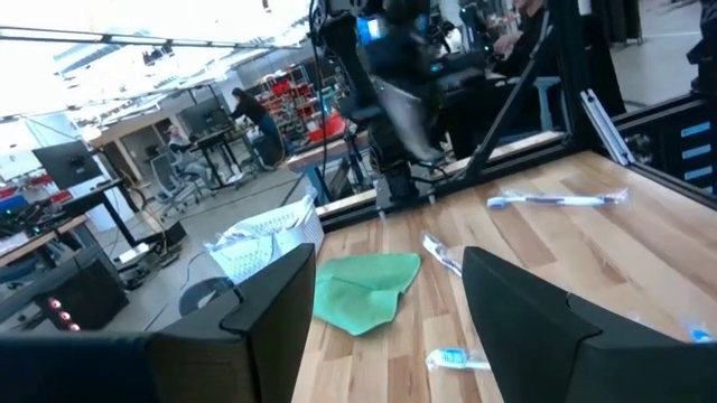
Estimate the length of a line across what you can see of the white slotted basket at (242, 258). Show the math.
Physical size: about 20.4 cm
Edge pixels: (216, 261), (318, 221)
Size in the image = sqrt((318 - 216)^2 + (261 - 221)^2) = 110 px
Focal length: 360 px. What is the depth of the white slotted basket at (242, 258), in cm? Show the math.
Distance from the camera = focal length * physical size / size in the image = 360 * 20.4 / 110 = 66.8 cm
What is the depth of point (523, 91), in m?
0.653
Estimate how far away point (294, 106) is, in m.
5.340
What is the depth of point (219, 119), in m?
5.204
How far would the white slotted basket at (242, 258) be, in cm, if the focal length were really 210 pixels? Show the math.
Distance from the camera = focal length * physical size / size in the image = 210 * 20.4 / 110 = 38.9 cm
